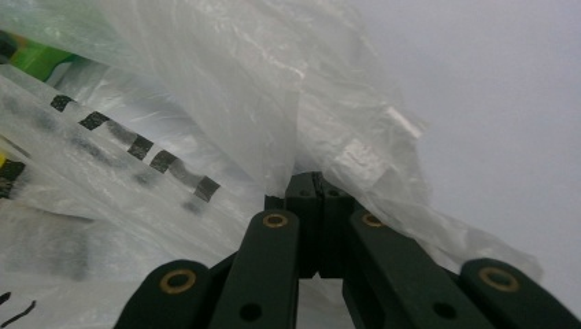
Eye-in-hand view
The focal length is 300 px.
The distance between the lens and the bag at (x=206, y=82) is 11 cm.
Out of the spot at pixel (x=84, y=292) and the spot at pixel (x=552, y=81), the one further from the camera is the spot at pixel (x=552, y=81).
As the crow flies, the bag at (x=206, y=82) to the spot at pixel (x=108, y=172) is 5 cm.
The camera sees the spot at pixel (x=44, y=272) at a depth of 10 cm.
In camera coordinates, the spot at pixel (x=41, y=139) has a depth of 11 cm.
